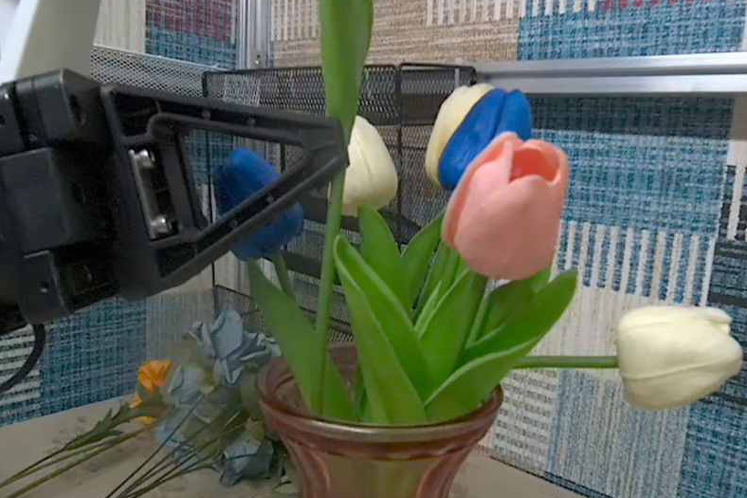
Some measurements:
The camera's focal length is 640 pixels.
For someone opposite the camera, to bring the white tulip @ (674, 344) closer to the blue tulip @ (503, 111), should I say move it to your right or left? Right
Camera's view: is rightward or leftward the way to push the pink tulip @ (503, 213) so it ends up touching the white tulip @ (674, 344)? Rightward
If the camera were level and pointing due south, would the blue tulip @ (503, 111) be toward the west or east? West
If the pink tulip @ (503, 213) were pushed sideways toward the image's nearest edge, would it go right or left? Right
